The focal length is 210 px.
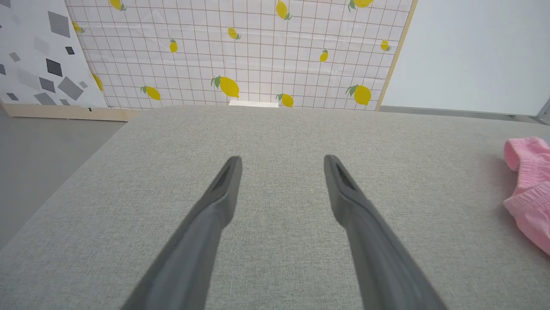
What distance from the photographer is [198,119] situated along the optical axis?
37.0cm

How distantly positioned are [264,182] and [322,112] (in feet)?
0.71

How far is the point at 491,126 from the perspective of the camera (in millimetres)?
408

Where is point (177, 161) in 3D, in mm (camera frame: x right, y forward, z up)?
(-127, 285, -19)

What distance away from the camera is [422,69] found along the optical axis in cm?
97.1

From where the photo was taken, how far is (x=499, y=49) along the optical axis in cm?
91.0

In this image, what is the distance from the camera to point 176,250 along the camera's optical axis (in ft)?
0.20

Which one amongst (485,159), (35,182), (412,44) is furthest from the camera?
(412,44)

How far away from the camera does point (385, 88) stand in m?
0.85

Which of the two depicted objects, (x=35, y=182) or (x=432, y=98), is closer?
(x=35, y=182)

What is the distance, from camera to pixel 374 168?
0.28 meters

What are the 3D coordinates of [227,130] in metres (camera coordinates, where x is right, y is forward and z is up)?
(-0.071, 0.342, 0.027)

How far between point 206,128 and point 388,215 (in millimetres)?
284

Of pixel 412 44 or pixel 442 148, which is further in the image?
pixel 412 44

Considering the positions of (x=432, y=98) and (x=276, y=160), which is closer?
(x=276, y=160)

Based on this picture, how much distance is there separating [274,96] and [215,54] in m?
0.28

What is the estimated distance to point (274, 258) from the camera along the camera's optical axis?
0.19m

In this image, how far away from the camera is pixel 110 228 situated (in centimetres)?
20.7

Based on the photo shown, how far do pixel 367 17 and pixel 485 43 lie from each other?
666 millimetres

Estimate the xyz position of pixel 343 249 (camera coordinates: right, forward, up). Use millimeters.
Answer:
(65, 192, -94)

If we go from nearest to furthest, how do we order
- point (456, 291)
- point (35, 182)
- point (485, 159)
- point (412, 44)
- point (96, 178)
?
point (456, 291) → point (96, 178) → point (485, 159) → point (35, 182) → point (412, 44)

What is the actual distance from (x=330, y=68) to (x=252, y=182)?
70.1 centimetres

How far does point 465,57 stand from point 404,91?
0.966ft
